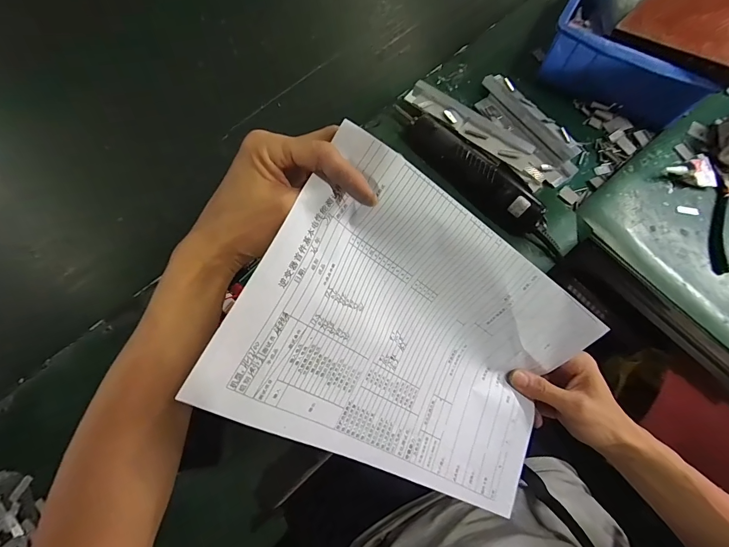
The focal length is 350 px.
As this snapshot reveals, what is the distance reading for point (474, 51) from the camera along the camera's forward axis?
0.518 m

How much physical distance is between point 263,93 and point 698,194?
1.959 ft

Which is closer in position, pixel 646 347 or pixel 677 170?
pixel 677 170

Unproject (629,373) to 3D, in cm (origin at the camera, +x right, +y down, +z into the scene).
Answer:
(66.9, 25.2, 89.4)

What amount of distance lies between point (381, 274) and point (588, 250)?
0.323 meters

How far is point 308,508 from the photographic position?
0.492m

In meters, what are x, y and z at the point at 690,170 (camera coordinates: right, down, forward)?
(0.398, -0.125, 0.432)

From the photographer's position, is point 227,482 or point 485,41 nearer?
point 227,482

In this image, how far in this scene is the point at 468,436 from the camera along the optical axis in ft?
1.022

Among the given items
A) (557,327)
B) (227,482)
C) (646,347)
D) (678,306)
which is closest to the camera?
(557,327)

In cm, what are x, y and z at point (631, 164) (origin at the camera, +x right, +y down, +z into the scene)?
(34.1, -13.9, 45.2)

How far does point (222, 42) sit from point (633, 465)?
0.728m

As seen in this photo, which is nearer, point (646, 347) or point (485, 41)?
point (485, 41)

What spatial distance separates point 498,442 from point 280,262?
25.4 centimetres

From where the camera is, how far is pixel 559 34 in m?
0.434

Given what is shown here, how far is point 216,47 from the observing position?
1.738 feet

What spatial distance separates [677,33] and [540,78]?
0.143 metres

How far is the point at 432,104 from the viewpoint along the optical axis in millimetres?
469

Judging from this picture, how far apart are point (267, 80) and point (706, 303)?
2.103ft

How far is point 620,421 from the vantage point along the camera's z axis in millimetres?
325

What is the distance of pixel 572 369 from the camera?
0.336m

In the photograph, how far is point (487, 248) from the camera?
0.922ft

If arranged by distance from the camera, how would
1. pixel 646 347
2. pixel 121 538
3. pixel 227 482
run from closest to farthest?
pixel 121 538
pixel 227 482
pixel 646 347
